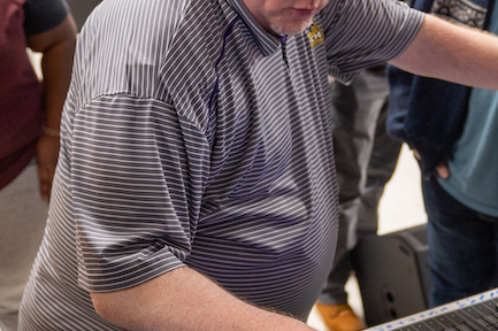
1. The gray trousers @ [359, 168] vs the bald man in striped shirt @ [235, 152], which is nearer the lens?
bald man in striped shirt
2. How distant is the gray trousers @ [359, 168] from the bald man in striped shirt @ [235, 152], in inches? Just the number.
59.3
